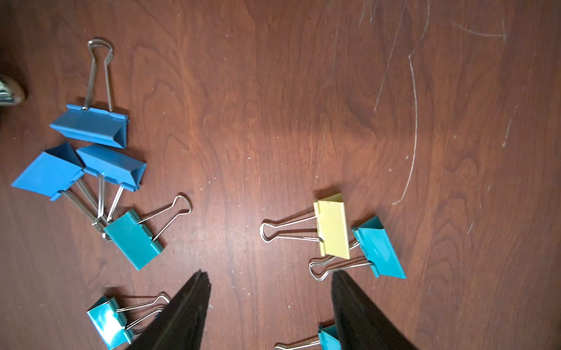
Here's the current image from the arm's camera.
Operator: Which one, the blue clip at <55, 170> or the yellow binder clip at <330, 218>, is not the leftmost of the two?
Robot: the yellow binder clip
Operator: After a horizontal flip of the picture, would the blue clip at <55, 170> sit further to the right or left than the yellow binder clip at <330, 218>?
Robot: right
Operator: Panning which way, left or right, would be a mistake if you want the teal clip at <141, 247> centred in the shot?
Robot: right
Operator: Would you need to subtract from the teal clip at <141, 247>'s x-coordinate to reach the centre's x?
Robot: no
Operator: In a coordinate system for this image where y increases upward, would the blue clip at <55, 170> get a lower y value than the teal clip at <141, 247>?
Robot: no
